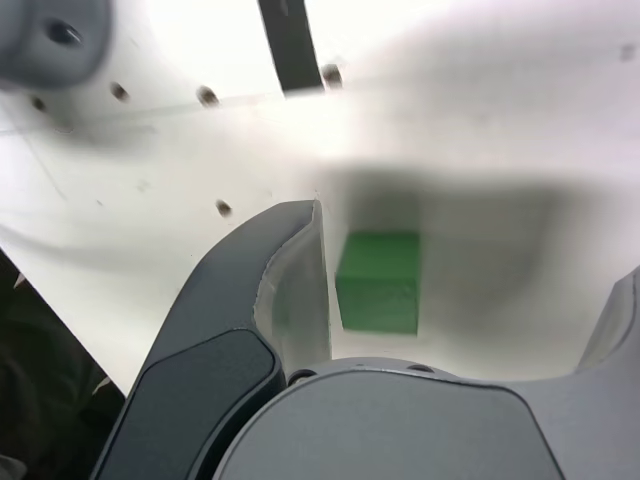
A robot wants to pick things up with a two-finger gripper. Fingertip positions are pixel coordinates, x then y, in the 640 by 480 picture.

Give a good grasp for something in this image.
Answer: [[330, 268], [443, 271]]

